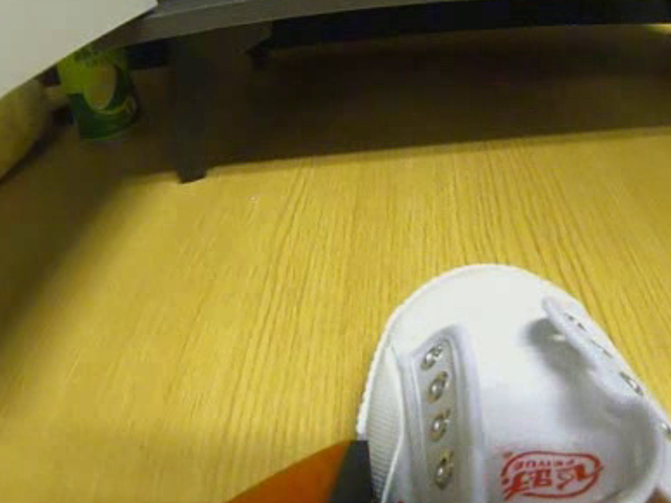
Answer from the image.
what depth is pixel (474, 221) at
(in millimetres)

285 millimetres

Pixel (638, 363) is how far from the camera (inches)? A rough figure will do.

8 inches

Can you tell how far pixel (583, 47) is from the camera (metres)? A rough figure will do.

0.47 metres

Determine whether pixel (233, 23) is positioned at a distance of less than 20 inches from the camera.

yes

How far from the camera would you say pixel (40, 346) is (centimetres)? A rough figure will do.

26 centimetres

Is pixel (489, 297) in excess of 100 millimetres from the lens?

yes

